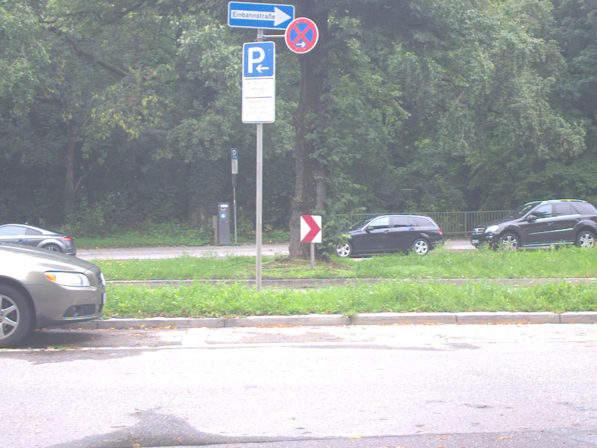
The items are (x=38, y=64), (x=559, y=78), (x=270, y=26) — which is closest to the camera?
(x=270, y=26)

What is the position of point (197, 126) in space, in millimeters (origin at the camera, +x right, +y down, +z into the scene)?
(-3756, -3594, 48699)

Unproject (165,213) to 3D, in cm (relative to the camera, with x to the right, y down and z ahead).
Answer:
(-535, -42, 5280)

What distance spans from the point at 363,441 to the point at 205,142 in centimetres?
3984

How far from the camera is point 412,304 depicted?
50.4 ft

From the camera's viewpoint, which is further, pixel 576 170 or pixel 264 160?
pixel 576 170

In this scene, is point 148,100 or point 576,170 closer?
point 148,100

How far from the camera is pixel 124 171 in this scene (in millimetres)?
55512

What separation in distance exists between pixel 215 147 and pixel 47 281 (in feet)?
129

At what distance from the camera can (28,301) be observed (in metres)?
12.7

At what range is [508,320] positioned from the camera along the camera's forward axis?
49.3 feet

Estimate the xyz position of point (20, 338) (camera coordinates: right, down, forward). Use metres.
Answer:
(-2.72, 1.10, 12.86)

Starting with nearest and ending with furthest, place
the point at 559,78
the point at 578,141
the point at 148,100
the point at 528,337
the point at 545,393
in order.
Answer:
1. the point at 545,393
2. the point at 528,337
3. the point at 148,100
4. the point at 578,141
5. the point at 559,78

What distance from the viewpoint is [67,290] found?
12.9 meters

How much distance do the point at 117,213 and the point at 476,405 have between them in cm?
4235

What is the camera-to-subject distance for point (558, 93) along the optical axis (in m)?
51.0

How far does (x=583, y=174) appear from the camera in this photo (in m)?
56.2

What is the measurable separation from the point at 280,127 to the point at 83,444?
41123 mm

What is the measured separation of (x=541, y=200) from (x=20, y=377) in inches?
1887

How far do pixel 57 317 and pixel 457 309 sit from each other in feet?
15.8

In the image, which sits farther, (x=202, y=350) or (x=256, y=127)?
(x=256, y=127)

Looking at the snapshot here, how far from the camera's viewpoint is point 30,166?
5402 centimetres

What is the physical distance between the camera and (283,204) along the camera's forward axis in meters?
55.3
